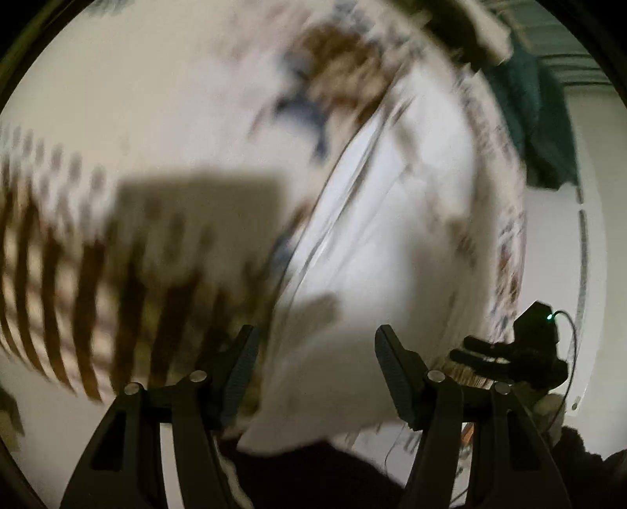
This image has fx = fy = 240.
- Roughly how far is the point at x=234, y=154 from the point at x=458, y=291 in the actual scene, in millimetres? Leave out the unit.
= 356
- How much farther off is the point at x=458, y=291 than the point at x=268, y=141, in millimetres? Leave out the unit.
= 163
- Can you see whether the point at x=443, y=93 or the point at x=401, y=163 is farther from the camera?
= point at x=443, y=93
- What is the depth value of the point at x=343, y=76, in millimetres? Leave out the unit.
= 194
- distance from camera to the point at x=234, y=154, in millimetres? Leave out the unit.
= 155
